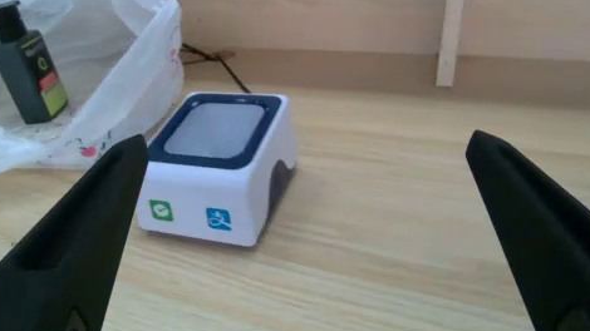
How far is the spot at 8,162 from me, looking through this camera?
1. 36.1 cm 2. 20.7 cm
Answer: 1
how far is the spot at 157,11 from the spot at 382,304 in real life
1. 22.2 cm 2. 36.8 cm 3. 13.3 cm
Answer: 2
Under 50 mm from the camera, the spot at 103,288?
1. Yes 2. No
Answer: 2
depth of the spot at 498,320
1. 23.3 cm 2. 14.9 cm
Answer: 1
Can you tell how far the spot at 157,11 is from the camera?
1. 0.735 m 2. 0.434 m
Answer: 2
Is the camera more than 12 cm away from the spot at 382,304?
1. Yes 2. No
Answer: 1
